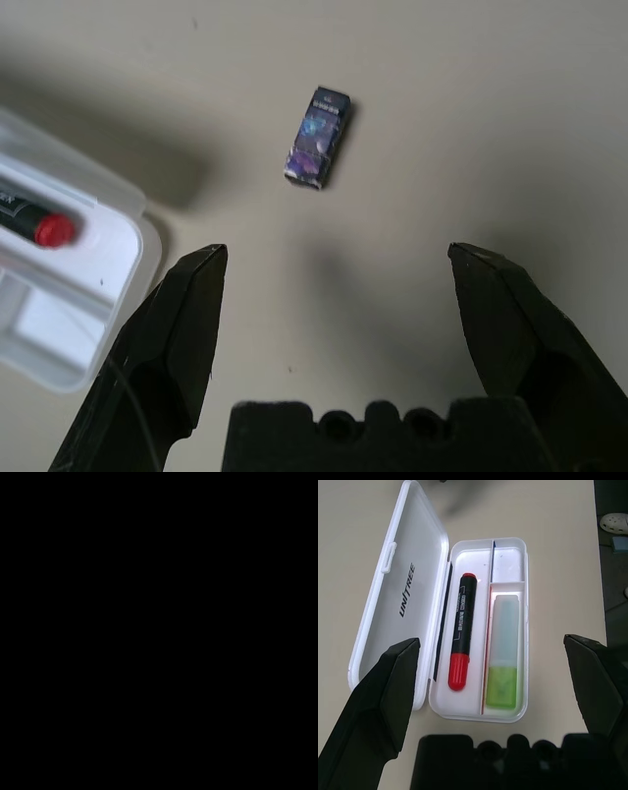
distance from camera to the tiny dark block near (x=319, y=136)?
0.163 metres

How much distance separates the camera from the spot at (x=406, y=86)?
0.170 metres

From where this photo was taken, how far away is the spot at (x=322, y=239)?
0.172 metres

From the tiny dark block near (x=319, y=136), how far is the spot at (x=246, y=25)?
0.073 metres

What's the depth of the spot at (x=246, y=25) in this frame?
0.186 metres

